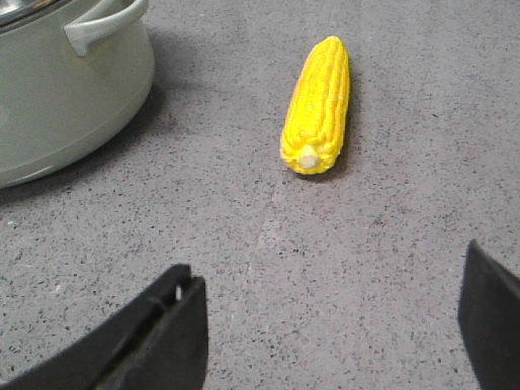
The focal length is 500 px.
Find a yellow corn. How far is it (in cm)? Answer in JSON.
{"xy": [316, 120], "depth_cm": 37.5}
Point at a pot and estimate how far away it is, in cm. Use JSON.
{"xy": [77, 63], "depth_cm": 36.2}
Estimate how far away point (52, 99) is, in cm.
35.9
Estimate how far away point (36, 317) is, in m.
0.321
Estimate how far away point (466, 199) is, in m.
0.373
